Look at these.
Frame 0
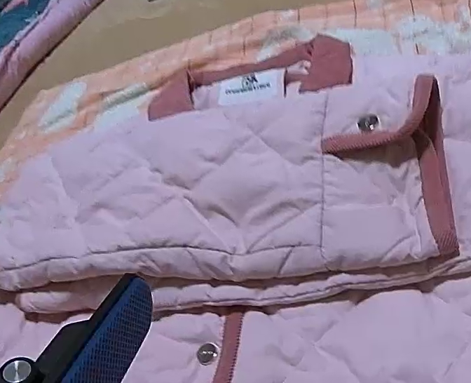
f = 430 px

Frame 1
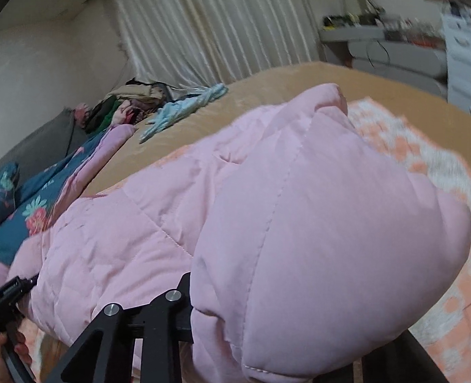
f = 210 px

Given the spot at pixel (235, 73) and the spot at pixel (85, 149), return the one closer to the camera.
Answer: That would be the spot at pixel (85, 149).
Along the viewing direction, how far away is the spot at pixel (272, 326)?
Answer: About 4.9 centimetres from the camera.
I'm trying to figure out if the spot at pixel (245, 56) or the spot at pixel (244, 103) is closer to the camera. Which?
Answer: The spot at pixel (244, 103).
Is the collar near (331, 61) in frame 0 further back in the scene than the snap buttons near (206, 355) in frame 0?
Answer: yes
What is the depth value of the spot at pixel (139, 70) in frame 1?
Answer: The spot at pixel (139, 70) in frame 1 sits about 207.3 centimetres away.
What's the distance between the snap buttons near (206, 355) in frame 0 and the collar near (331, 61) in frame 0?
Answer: 31.1 centimetres
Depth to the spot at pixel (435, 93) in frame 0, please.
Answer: I'd estimate 28.0 centimetres.
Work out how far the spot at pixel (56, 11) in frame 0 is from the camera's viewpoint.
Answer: About 112.0 centimetres.
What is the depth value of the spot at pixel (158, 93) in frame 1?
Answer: Looks like 202.3 centimetres.
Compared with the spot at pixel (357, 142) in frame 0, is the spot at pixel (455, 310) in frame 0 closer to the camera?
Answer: yes
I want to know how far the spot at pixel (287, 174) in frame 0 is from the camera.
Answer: About 28.3 centimetres from the camera.
